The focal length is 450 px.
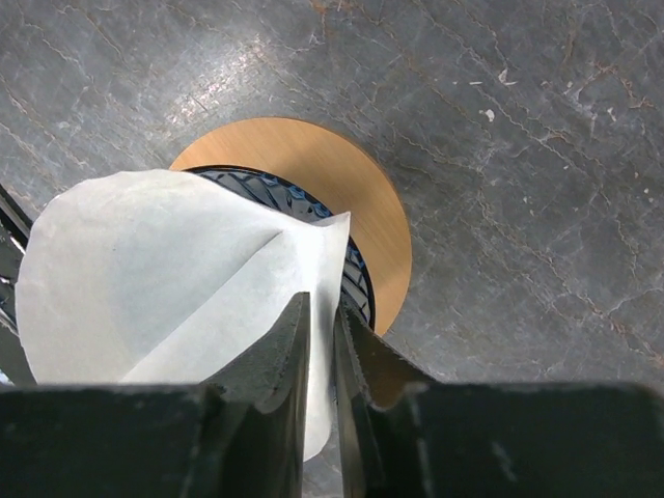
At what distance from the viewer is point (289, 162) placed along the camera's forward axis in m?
0.184

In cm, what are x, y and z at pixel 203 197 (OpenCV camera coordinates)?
(-4.1, -1.6, 14.1)

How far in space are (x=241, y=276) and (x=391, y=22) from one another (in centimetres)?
22.5

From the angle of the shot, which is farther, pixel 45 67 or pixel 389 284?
pixel 45 67

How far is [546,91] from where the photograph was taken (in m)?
0.293

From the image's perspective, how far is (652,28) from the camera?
0.898 feet

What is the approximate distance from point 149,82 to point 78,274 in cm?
23.5

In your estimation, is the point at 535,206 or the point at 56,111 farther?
the point at 56,111

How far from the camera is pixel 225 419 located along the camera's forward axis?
4.0 cm

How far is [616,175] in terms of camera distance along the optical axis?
0.302 m

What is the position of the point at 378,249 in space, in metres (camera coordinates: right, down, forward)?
(0.019, 0.000, 0.191)

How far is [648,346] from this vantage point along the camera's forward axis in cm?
33.5

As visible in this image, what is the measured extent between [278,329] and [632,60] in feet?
0.977

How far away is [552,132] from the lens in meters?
0.300

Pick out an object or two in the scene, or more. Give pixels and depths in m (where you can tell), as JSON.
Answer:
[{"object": "dripper", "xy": [303, 203], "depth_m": 0.140}, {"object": "coffee filter", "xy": [159, 280], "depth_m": 0.145}, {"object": "orange-brown ring", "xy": [344, 176]}]

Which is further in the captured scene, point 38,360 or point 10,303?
point 10,303

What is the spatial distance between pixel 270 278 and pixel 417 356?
24.9 centimetres

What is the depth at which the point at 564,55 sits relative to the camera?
0.285 metres
